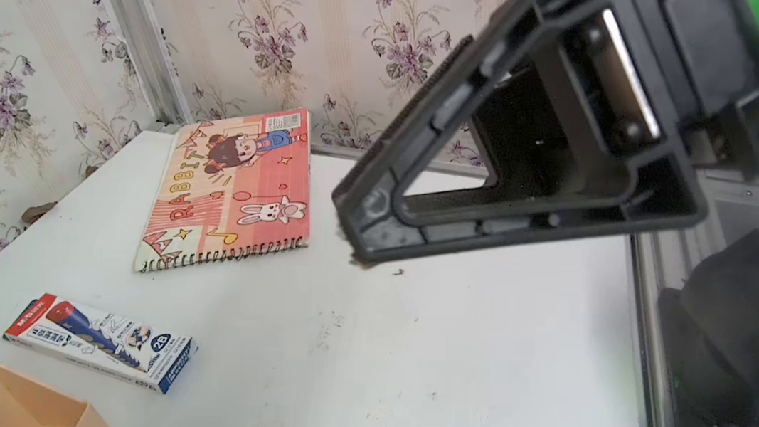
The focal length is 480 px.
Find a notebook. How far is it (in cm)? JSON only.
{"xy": [230, 208], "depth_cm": 58.9}
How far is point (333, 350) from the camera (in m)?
0.45
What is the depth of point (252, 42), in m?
0.72
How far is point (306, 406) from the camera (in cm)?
40.6
